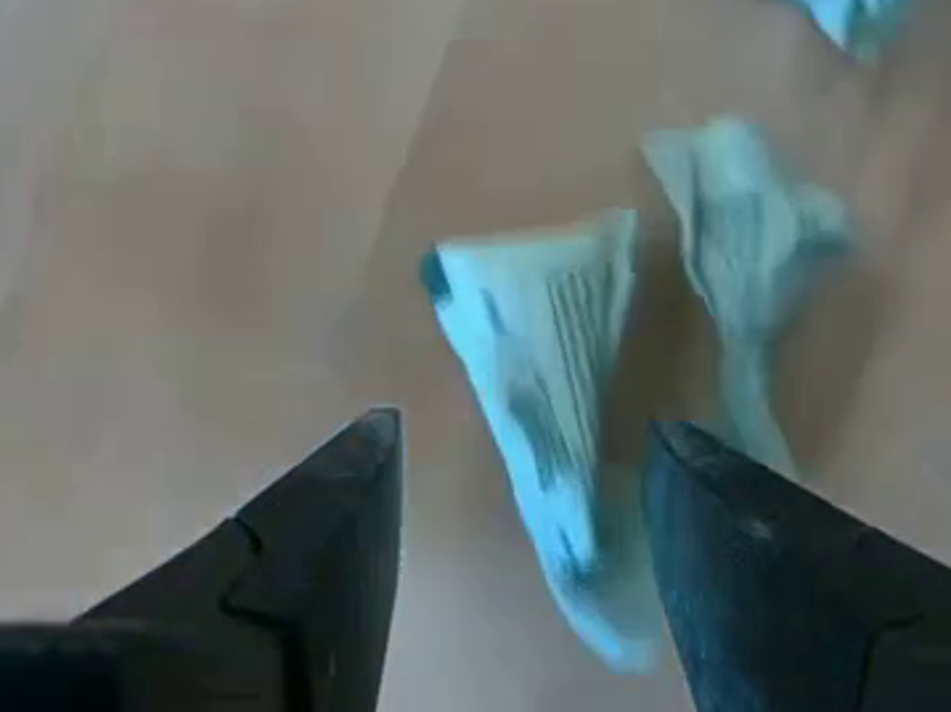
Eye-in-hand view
<question>Lateral shift needed to align the end effector with the paper at (764, 226) (meters)?</question>
<answer>0.028 to the right</answer>
<question>How far to go forward till I'm level with the paper at (764, 226) (meters)? Just the number.</question>
<answer>0.006</answer>
